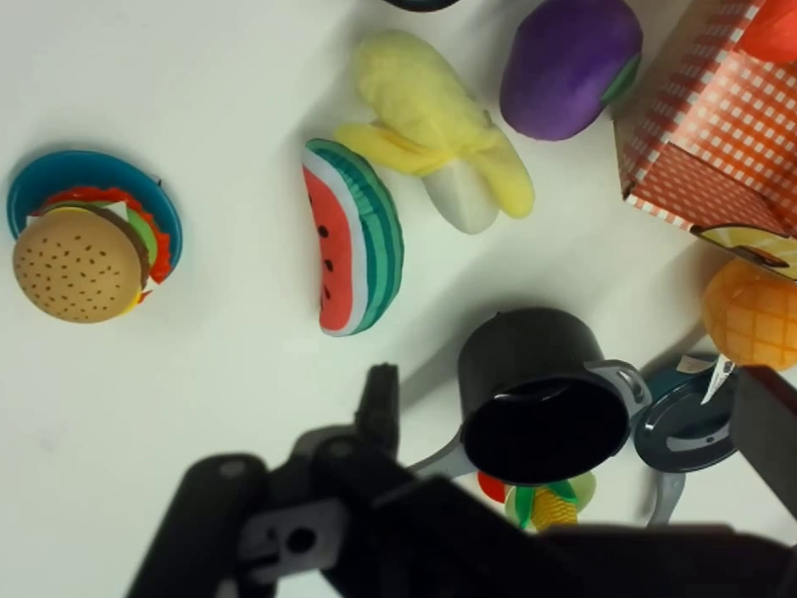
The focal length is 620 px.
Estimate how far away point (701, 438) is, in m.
0.523
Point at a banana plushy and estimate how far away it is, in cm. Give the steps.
Position in the image: (435, 134)
Endpoints: (355, 72), (532, 201)
Span in the image = √((532 - 355)² + (201 - 72)²) = 219 px
Physical span ≈ 12.2 cm
Distance from the camera = focal length × physical span / span in the image = 620 × 12.2 / 219 = 34.5 cm
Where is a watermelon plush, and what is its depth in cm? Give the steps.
Position in the image: (356, 219)
Endpoints: (346, 148), (366, 329)
Span in the image = √((366 - 346)² + (329 - 148)²) = 182 px
Physical span ≈ 11.9 cm
Distance from the camera = focal length × physical span / span in the image = 620 × 11.9 / 182 = 40.5 cm
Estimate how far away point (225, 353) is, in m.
0.458
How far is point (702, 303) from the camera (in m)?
0.464
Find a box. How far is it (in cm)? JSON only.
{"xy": [748, 155], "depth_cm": 42.7}
